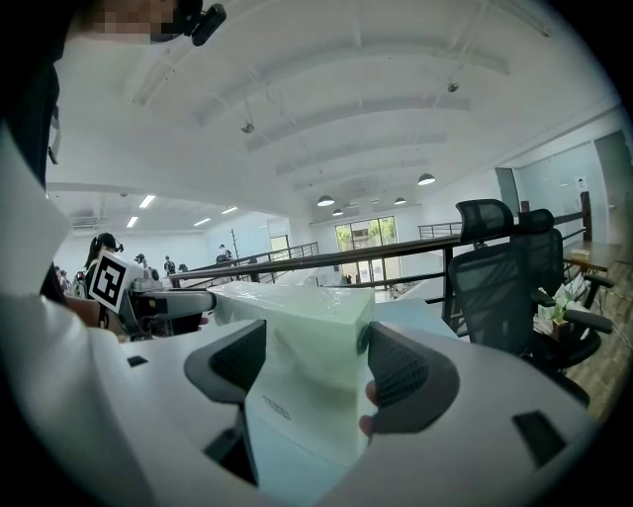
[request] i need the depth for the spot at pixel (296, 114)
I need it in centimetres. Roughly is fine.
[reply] Roughly 248 centimetres from the viewpoint.
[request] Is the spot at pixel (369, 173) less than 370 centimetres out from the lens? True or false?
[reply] false
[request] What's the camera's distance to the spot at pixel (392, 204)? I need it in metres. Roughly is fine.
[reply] Close to 6.55 metres.
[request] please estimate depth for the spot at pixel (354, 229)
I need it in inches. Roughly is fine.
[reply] It's 280 inches away.
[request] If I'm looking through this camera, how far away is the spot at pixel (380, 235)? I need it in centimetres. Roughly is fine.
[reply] 698 centimetres or so.
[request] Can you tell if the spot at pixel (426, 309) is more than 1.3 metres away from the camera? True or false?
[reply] false
